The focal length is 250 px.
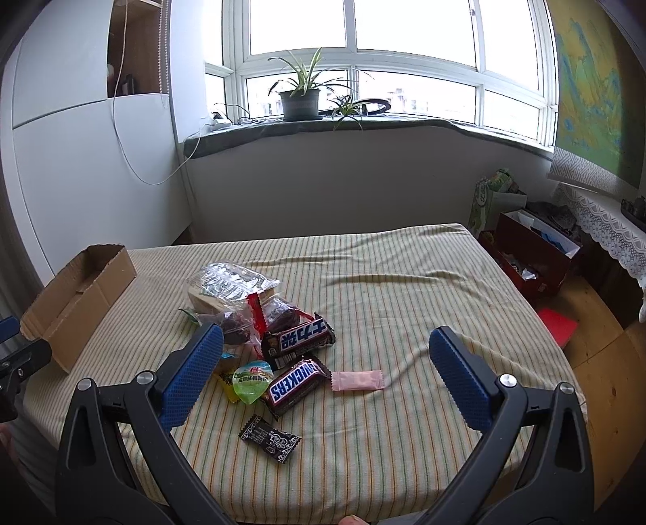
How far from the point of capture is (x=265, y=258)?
0.402 meters

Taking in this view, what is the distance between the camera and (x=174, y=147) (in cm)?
70.8

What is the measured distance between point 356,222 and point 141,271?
685mm

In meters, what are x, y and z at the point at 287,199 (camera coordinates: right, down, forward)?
(-0.125, -0.190, 0.823)

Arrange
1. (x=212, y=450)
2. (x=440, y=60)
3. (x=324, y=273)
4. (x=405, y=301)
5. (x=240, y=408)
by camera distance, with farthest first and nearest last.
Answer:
1. (x=440, y=60)
2. (x=324, y=273)
3. (x=405, y=301)
4. (x=240, y=408)
5. (x=212, y=450)

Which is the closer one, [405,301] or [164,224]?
[405,301]

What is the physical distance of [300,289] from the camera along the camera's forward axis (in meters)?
0.336

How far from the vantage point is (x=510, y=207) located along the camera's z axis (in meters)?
0.710

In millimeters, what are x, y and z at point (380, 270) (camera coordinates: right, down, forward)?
(82, 22, 359)

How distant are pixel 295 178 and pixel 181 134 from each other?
0.473m

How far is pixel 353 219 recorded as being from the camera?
0.860 meters

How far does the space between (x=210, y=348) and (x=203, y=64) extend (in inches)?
48.14

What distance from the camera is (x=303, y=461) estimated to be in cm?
14.9

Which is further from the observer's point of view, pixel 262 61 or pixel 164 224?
pixel 262 61

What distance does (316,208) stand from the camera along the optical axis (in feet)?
2.757

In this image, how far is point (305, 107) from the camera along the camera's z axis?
2.408ft

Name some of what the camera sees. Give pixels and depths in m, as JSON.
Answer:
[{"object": "black packet", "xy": [269, 437], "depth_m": 0.160}, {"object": "pink packet", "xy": [357, 380], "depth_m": 0.211}]

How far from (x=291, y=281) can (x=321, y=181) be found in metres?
0.523
